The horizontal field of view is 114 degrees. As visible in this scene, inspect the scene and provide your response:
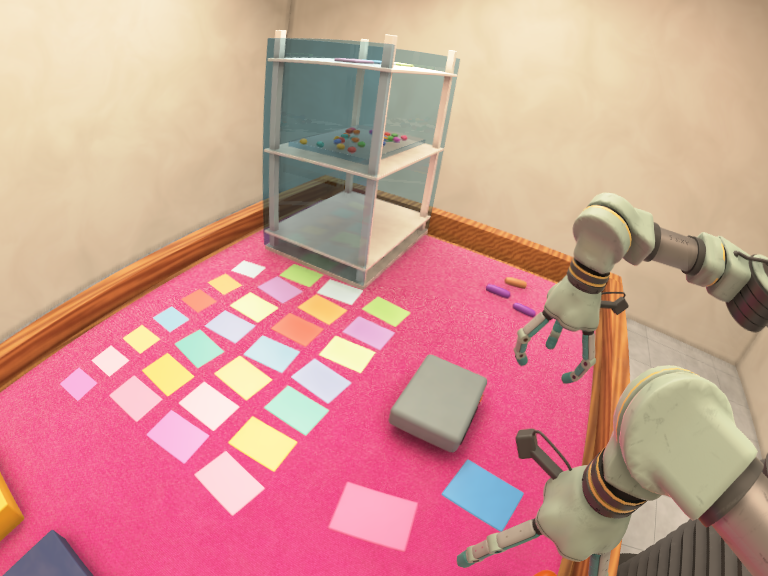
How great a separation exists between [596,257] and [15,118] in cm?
235.9

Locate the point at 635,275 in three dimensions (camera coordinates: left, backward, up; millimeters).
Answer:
(-1724, -2272, 86)

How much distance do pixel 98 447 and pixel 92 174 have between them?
76.90 inches

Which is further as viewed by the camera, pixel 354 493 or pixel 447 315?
pixel 447 315

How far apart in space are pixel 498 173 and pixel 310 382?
217.3 cm

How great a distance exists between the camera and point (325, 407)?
2.218 feet

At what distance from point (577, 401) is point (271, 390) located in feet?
2.095

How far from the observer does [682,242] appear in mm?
409

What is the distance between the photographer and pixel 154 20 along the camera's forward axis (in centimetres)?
162.0

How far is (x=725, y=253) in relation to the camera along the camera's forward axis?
389 millimetres

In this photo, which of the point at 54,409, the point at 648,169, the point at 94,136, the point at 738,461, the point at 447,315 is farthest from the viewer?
the point at 648,169

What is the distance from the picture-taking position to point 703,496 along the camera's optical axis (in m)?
0.149

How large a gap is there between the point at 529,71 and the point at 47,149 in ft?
9.244

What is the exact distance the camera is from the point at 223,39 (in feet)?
7.009

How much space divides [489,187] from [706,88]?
163.7 centimetres

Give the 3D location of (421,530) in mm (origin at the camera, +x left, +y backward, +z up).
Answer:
(-56, -500, -363)

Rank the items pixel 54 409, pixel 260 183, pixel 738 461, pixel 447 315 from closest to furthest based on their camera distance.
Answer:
pixel 738 461
pixel 54 409
pixel 447 315
pixel 260 183

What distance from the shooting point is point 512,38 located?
6.455 ft

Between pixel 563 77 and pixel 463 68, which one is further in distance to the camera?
pixel 463 68

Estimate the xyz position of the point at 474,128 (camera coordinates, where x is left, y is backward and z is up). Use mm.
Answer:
(-601, -2378, 1059)

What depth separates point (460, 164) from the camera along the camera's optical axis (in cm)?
254.7

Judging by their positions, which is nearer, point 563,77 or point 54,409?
point 54,409

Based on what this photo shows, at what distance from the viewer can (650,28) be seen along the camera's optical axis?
59.90 inches
